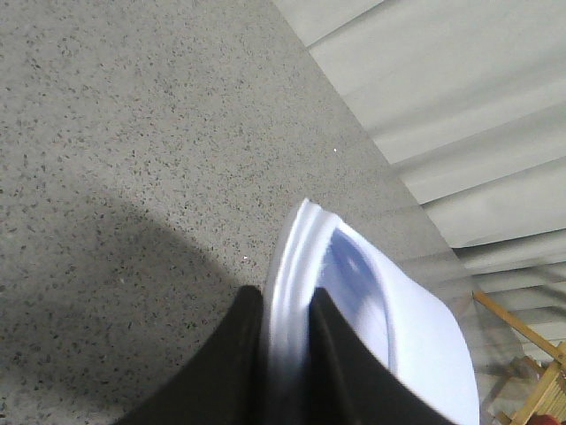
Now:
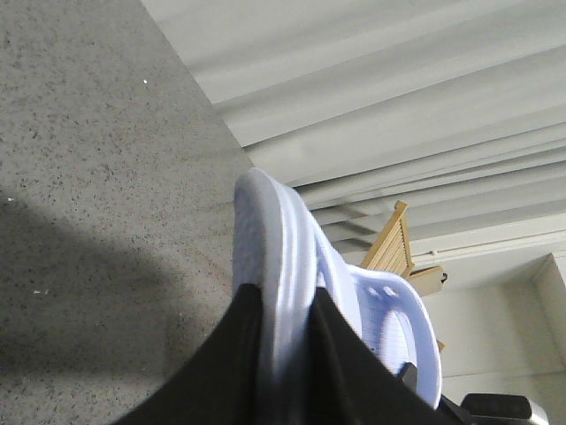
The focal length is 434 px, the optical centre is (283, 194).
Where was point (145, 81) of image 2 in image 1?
[335, 150]
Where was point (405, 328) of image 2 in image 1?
out of view
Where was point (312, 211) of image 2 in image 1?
[499, 272]
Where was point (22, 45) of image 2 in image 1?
[250, 132]
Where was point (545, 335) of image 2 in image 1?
out of view
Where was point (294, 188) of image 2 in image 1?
[477, 246]
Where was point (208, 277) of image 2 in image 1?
hidden
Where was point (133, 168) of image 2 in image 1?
hidden
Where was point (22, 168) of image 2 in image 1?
[252, 231]
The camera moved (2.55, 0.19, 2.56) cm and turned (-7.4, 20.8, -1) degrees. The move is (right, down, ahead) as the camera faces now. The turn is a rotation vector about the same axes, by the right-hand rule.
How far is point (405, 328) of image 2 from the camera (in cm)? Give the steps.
In image 1: out of view, so can't triangulate
Depth ≈ 30.5 cm
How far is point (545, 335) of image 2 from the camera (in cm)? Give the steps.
In image 1: out of view, so can't triangulate
Depth ≈ 153.4 cm
